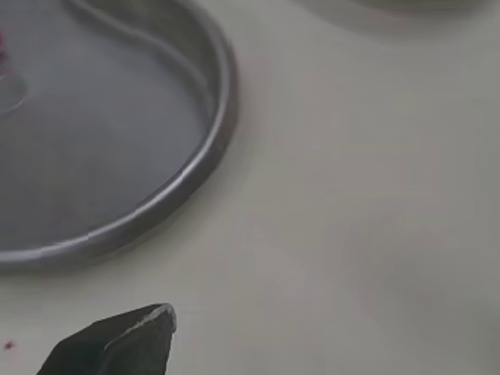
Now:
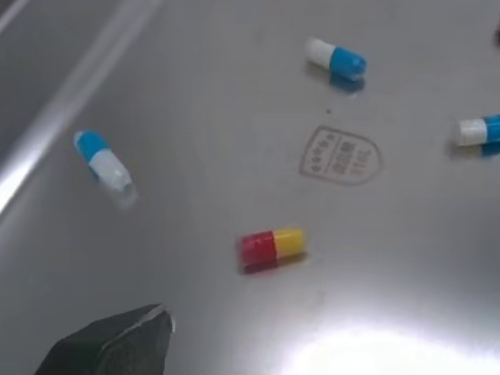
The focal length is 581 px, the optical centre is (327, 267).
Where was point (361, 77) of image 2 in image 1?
out of view
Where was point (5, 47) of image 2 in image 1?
out of view
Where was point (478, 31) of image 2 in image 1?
out of view
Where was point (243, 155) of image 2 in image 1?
out of view
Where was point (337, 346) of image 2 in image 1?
out of view
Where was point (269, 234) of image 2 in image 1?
out of view
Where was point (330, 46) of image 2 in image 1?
out of view
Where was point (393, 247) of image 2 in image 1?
out of view
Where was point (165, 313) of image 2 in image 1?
on the gripper
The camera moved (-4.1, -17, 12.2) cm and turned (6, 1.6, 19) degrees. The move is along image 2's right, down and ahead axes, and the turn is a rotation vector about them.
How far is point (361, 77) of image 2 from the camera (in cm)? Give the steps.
In image 1: out of view, so can't triangulate
Depth: about 19.0 cm
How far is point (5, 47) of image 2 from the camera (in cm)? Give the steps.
In image 1: out of view, so can't triangulate
Depth: about 17.1 cm
